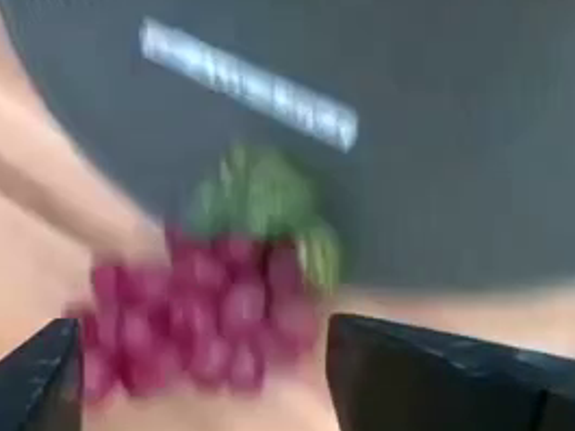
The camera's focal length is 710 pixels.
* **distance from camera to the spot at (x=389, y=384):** 0.088 m.
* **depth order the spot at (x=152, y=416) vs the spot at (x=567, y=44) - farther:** The spot at (x=152, y=416).
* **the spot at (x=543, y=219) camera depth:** 0.272 m.
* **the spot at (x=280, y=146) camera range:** 0.288 m.
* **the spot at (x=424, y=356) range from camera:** 0.091 m.
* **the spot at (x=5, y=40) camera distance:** 0.312 m.
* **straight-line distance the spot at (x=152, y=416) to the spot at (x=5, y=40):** 0.187 m.
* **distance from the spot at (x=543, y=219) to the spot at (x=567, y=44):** 0.061 m.
